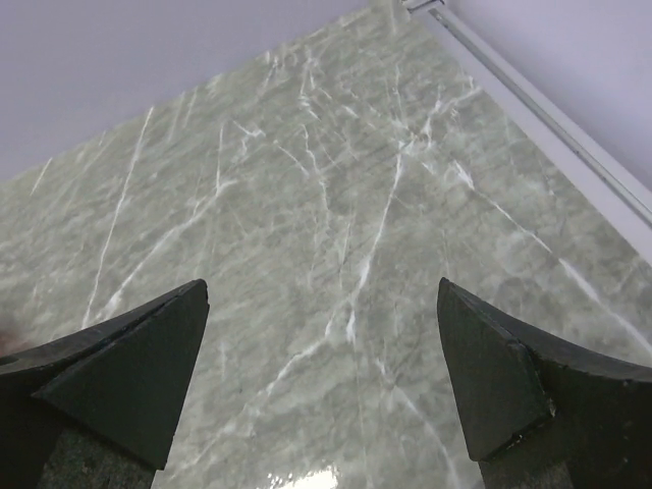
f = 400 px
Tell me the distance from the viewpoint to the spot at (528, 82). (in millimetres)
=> about 352 millimetres
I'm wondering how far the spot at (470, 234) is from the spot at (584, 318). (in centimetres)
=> about 9 centimetres
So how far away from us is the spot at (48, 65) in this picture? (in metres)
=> about 0.44 metres
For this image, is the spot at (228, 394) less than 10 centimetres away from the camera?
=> no
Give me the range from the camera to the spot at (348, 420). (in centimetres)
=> about 24 centimetres
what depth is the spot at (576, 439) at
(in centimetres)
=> about 6 centimetres
